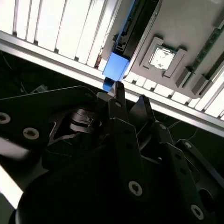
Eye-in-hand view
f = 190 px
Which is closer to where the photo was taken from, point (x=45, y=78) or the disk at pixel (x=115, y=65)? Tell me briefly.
The disk at pixel (x=115, y=65) is closest.
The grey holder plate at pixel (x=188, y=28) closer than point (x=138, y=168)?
no
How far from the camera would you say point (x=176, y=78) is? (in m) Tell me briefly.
I'd estimate 0.340 meters.
